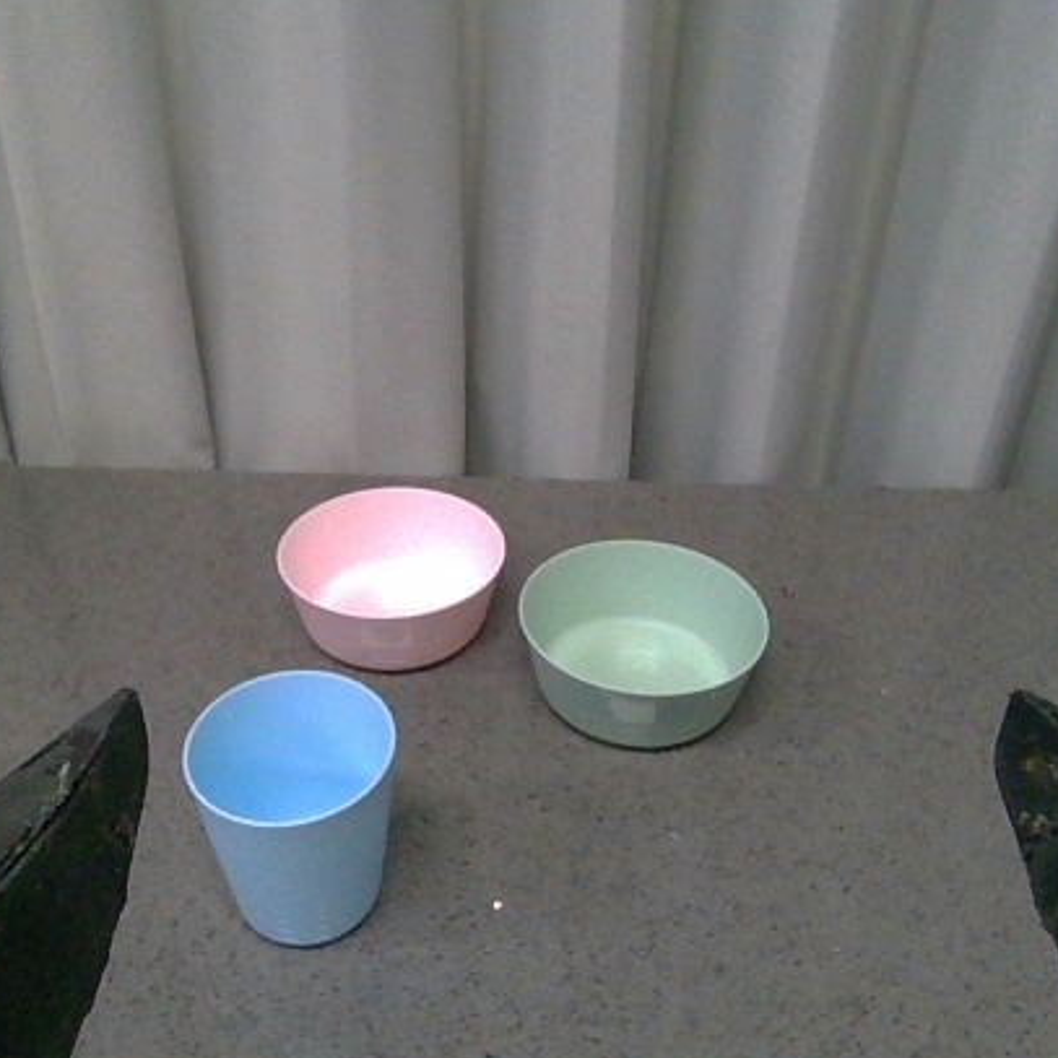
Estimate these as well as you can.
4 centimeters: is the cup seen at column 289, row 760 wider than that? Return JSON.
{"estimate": true}
